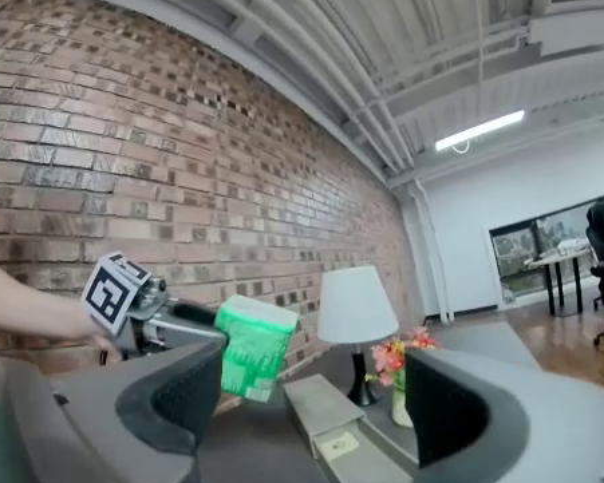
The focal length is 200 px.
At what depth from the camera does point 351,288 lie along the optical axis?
1.468 feet

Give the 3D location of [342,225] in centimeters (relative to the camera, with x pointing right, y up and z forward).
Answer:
(27.5, 11.2, 136.3)

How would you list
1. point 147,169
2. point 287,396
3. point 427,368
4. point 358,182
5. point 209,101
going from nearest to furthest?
point 427,368, point 287,396, point 147,169, point 209,101, point 358,182

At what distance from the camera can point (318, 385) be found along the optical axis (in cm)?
45.3

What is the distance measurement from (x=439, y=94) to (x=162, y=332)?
2606 mm

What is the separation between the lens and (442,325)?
2599 millimetres

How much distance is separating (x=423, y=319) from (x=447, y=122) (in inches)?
122.35

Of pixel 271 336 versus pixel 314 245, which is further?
pixel 314 245

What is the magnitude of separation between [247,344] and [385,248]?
2057 mm

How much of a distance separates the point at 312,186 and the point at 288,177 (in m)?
0.211

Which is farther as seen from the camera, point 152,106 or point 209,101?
point 209,101

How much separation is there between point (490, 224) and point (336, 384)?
3.501m

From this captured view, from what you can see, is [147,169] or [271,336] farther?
[147,169]

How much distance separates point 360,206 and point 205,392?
6.028ft

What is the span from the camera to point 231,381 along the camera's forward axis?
221mm

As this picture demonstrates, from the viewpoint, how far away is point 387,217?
8.255 feet

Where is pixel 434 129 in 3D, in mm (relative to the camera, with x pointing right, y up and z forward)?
(1869, 1633, 2361)

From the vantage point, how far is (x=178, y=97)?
24.52 inches

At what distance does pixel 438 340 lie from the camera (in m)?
0.676

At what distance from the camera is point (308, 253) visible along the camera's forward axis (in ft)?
3.250

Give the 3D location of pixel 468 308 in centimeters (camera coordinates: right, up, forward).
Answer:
(270.3, -106.8, 259.7)

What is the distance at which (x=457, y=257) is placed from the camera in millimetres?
2760

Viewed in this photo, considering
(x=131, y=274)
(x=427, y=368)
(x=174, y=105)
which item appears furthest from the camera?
(x=174, y=105)
